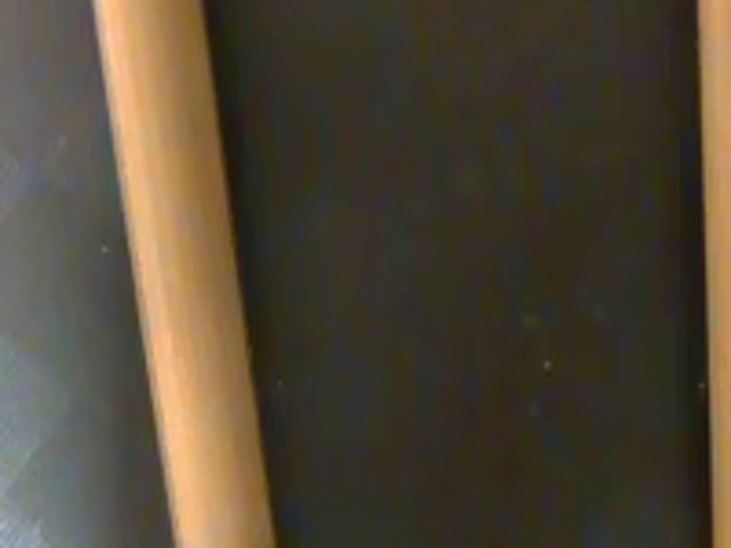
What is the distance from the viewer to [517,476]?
8.9 cm

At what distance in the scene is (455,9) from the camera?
0.086 m

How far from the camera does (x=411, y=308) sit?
8.9 centimetres

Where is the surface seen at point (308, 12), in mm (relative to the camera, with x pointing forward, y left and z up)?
(88, 4, 19)

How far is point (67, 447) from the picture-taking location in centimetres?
9.5

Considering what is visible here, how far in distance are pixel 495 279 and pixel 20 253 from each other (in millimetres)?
37

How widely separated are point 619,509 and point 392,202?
0.029 m

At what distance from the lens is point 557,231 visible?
0.087 metres

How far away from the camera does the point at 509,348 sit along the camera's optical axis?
3.47 inches

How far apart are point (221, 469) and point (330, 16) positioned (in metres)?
0.035

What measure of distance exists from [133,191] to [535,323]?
3.2cm

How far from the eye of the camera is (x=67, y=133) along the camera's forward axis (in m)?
0.092

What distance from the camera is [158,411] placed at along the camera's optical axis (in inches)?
3.65

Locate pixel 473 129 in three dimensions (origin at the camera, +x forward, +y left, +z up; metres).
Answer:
(0.087, -0.008, 0.010)

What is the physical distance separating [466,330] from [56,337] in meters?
0.032

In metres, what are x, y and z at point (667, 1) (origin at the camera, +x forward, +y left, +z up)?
(0.084, -0.021, 0.018)

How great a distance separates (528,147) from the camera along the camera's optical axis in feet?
0.283
